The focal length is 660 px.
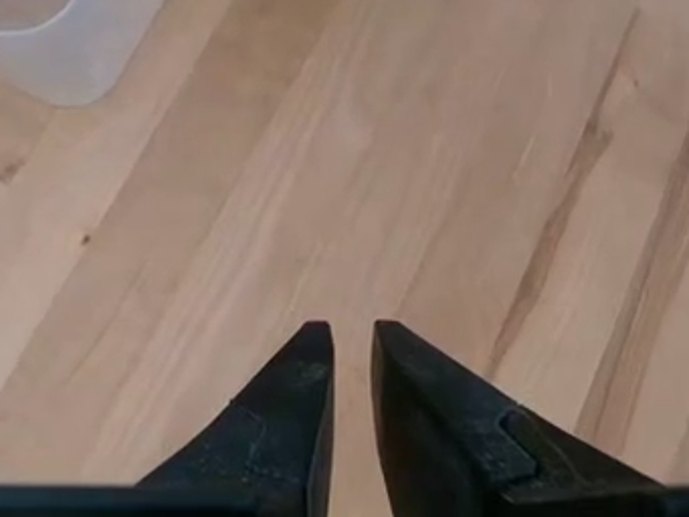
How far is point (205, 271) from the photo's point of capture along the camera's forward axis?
11.53 inches

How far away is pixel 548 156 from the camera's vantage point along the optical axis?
32.5 centimetres

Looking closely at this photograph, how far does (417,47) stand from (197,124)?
4.59 inches

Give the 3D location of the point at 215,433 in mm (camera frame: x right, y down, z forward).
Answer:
(-14, 18, 68)

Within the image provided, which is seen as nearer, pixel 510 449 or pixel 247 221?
pixel 510 449

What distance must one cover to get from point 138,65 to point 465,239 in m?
0.178

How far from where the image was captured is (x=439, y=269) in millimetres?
306

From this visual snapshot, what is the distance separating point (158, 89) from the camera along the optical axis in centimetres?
30.8

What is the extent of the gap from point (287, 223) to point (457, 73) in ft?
0.377

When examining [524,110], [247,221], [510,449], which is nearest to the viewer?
[510,449]

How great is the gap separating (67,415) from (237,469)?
24.4 cm

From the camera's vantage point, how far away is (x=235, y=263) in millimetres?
295

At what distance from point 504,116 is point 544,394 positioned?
0.134 meters

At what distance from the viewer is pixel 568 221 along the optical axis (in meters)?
0.319

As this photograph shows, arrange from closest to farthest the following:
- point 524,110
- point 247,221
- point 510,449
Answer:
point 510,449
point 247,221
point 524,110

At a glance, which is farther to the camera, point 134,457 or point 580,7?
point 580,7

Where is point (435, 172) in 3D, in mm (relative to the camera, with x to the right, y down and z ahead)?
(43, -41, 316)

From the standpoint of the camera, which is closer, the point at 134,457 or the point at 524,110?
the point at 134,457

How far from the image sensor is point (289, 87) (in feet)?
1.038

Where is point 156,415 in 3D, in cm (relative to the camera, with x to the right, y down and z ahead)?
(-8.1, 6.7, 27.8)

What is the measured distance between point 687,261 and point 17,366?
1.023 ft

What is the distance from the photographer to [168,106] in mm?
307

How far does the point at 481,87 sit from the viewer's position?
1.076 ft
